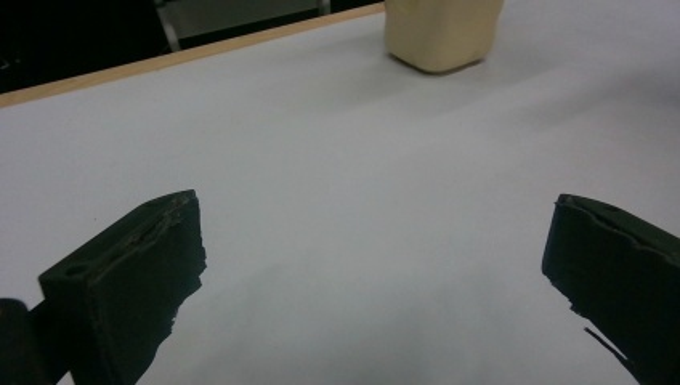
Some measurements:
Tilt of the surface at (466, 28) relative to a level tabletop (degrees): 89
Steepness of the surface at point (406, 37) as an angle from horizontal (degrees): 89
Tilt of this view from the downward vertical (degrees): 47
